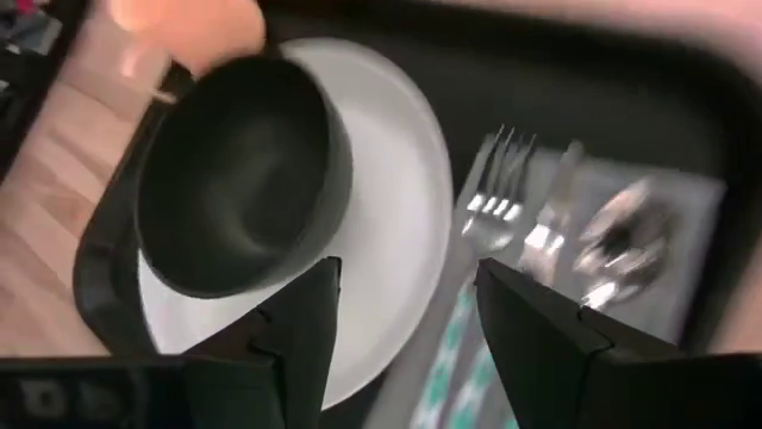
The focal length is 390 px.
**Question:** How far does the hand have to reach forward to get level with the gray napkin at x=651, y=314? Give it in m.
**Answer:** Estimated 0.052 meters.

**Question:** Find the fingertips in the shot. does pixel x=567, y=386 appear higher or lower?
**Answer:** Pixel x=567, y=386 is lower in the shot.

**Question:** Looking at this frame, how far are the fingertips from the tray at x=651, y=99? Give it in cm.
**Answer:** Distance is 18.3 centimeters.

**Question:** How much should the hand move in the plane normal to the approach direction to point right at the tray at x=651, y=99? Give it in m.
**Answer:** Move 0.135 meters right and 0.041 meters up.

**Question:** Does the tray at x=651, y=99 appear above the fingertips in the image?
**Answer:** Yes.

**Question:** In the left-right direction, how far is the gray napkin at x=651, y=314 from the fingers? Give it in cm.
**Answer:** That's 11.4 centimeters right.

